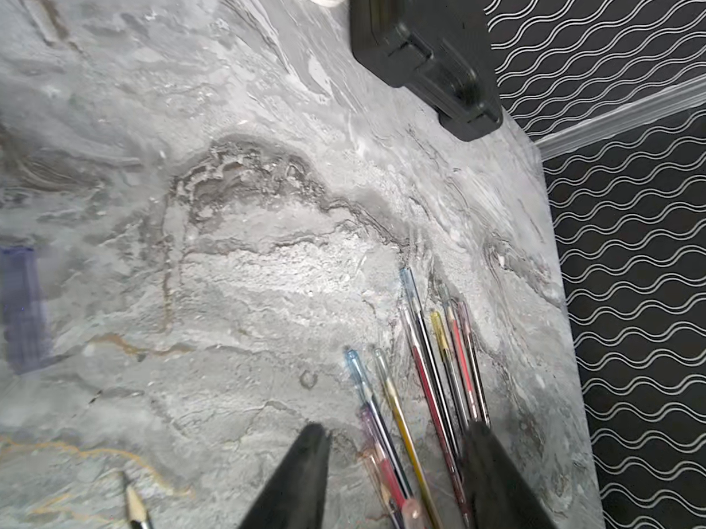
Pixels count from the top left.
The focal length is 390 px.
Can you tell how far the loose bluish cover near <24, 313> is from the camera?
15.6 cm
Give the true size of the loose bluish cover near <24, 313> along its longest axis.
4.9 cm
